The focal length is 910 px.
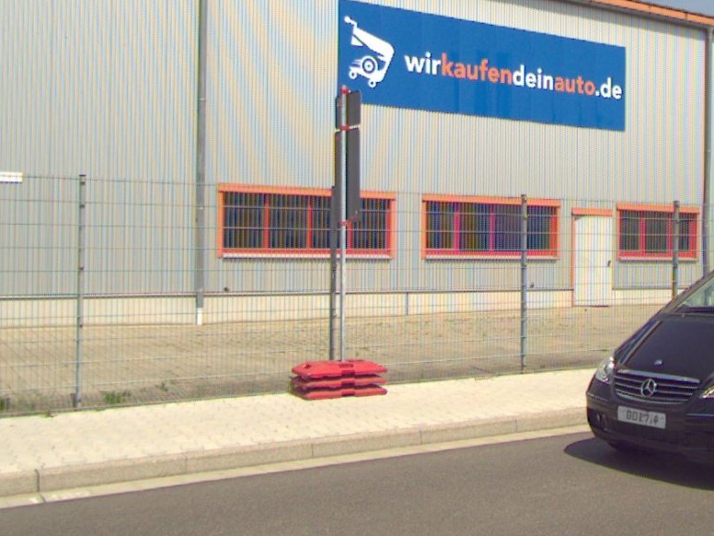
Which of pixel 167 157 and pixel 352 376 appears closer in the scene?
pixel 352 376

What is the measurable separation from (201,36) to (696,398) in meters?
13.0

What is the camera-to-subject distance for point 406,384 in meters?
9.40

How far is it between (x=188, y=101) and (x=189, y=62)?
72cm

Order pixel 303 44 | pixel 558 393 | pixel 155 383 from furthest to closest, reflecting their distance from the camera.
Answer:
1. pixel 303 44
2. pixel 155 383
3. pixel 558 393

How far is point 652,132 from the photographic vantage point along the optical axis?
22.8 meters

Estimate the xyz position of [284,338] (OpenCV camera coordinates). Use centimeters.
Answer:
(-106, 101, 1391)

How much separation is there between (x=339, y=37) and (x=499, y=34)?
4.09m

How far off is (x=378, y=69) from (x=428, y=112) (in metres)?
1.49

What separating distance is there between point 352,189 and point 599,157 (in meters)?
14.5

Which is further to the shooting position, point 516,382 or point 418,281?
point 418,281

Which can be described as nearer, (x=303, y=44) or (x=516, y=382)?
(x=516, y=382)

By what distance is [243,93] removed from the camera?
704 inches

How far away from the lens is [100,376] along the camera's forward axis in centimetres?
1036

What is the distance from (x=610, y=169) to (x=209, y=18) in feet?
34.7

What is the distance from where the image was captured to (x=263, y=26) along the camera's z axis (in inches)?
711

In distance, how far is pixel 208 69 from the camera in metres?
17.6

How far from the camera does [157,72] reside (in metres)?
17.2

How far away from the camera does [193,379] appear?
393 inches

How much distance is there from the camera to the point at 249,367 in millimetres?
11125

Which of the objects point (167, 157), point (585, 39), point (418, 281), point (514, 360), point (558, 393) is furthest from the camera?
point (585, 39)

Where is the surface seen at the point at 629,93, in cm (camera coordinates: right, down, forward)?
(698, -430, 2247)

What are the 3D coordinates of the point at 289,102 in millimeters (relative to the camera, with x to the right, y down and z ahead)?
(-1333, -3214, 18341)
